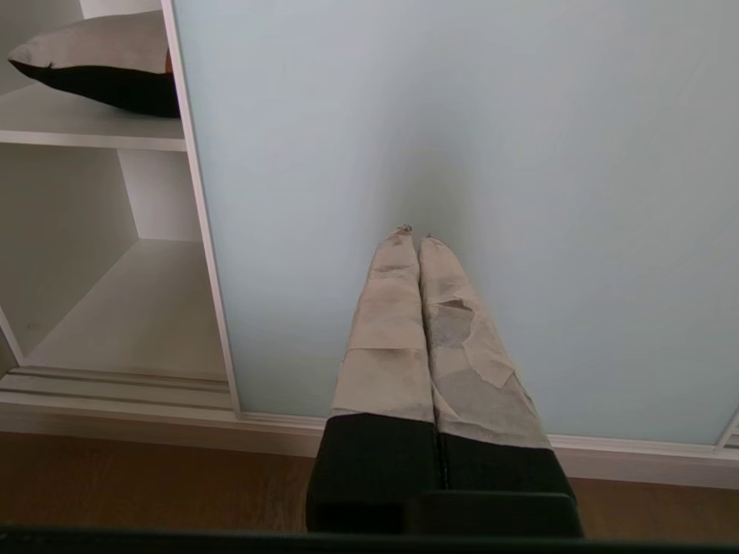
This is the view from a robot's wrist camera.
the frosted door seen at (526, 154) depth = 21.8 inches
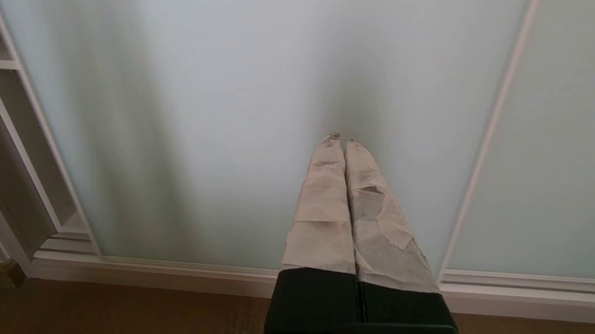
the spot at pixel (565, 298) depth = 28.2 inches
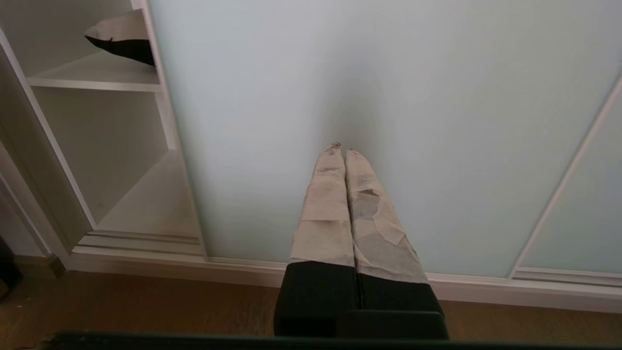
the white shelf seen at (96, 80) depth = 26.9 inches
